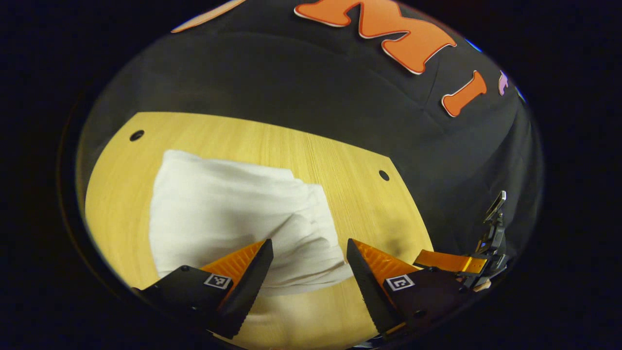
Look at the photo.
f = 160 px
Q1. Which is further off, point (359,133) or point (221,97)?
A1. Point (359,133) is the farther one.

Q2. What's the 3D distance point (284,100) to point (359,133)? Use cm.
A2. About 27 centimeters.

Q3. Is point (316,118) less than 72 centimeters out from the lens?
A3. Yes

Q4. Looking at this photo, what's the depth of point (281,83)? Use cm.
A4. Looks like 31 centimeters.

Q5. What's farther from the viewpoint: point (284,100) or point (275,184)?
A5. The farther one is point (284,100).

